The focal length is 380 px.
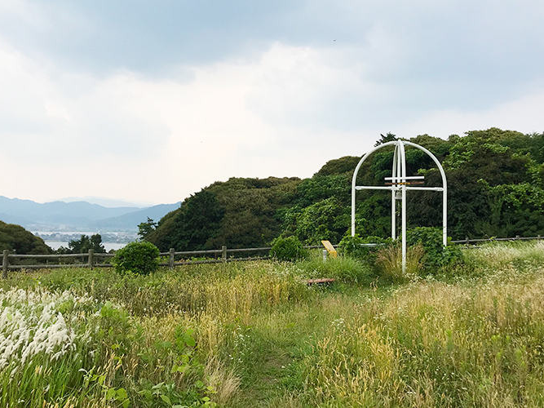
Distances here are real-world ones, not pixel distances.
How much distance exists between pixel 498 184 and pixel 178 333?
22.2 m

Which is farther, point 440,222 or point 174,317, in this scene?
point 440,222

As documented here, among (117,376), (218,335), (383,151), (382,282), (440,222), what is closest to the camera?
(117,376)

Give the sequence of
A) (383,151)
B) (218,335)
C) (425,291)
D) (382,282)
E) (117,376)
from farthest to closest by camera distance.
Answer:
1. (383,151)
2. (382,282)
3. (425,291)
4. (218,335)
5. (117,376)

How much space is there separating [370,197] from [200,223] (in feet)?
37.5

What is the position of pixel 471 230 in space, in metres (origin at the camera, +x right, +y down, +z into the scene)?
(10.61, 1.42, 20.32)

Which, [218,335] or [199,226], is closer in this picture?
[218,335]

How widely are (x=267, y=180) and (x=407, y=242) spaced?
2486 cm

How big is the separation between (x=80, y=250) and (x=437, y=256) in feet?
78.4

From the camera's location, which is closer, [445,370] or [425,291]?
[445,370]

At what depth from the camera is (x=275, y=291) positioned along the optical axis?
6.88m

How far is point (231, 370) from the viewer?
3642 mm

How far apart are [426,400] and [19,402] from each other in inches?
108

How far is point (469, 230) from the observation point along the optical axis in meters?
20.3

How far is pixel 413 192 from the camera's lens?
21.8 m

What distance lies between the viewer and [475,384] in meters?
3.07

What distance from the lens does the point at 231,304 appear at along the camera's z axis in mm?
5825

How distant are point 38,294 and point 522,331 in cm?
542

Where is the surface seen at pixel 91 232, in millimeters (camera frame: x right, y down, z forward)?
(-13288, 2079, 27944)

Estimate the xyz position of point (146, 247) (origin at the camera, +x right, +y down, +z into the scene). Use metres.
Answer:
(-3.64, 1.27, 10.99)

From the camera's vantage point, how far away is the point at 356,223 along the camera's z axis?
22261 mm

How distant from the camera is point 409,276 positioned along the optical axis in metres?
8.85

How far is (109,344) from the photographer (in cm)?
322
